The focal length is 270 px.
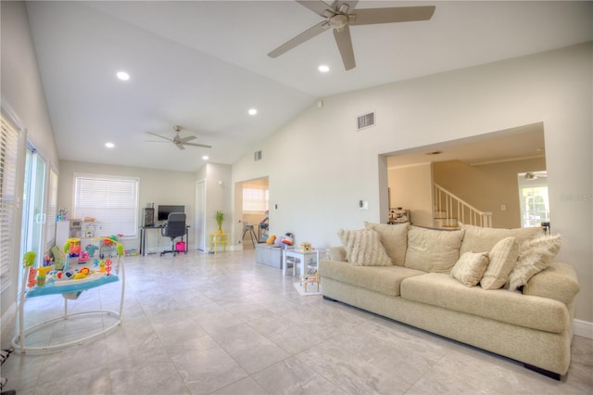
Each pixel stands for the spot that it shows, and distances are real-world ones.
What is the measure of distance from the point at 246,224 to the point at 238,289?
16.4ft

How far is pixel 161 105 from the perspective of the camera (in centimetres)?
453

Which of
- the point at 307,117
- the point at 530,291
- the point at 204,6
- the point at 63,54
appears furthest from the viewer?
the point at 307,117

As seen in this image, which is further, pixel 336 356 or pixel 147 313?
pixel 147 313

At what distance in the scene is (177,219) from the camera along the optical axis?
6.90m

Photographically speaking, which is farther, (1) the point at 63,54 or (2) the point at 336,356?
(1) the point at 63,54

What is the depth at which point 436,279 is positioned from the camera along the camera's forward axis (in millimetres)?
2559

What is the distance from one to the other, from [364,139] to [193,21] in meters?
2.78

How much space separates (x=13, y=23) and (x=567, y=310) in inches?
200

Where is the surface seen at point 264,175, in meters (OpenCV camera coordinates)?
(-0.79, -0.54, 6.64)

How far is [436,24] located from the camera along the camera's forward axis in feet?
8.25

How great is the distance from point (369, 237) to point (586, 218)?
6.46ft

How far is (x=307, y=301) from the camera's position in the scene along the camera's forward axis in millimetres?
3387

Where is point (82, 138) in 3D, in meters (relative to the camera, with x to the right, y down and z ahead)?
(-4.39, -1.20, 5.49)

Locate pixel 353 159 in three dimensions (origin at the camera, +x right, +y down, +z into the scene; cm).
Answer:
(94, -64, 444)

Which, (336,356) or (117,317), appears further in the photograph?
(117,317)

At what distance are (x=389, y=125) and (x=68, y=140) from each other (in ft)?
20.5

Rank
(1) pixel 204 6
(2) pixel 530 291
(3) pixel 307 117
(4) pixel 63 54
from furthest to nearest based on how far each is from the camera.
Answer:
(3) pixel 307 117, (4) pixel 63 54, (1) pixel 204 6, (2) pixel 530 291

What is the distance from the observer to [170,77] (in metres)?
3.95

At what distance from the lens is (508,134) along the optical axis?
309cm

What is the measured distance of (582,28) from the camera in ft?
7.61

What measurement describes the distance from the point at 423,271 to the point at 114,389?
9.66 feet

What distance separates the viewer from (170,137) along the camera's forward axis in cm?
580
